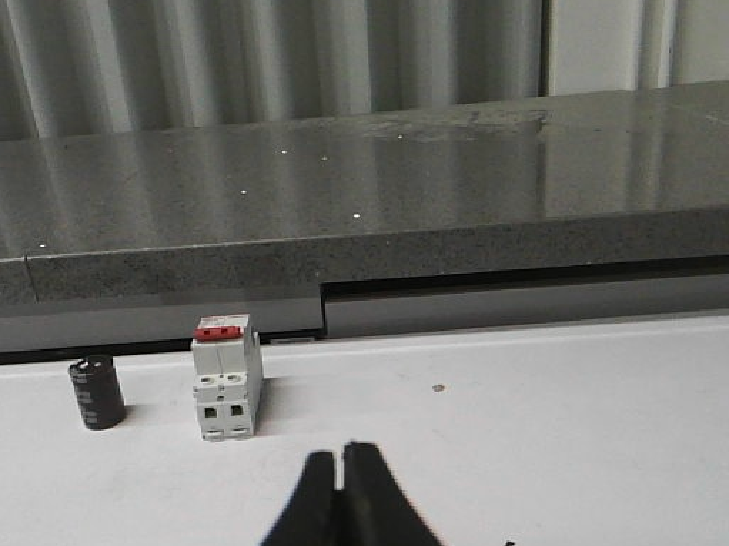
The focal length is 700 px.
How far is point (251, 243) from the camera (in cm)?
54.5
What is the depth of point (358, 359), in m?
0.56
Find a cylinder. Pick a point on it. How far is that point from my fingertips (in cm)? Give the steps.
Where the fingertips would meet: pixel (354, 502), depth ≈ 11.7 cm
Cylinder: pixel (94, 382), depth ≈ 48.5 cm
Ahead = object depth - fingertip depth = 48.5 - 11.7 = 36.8 cm
Right of the fingertips ≈ -16.9 cm
Down from the fingertips ≈ 1.8 cm
Total distance = sqrt(ahead^2 + right^2 + down^2) = sqrt(36.8^2 + (-16.9)^2 + 1.8^2) = 40.5 cm
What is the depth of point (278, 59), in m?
1.04
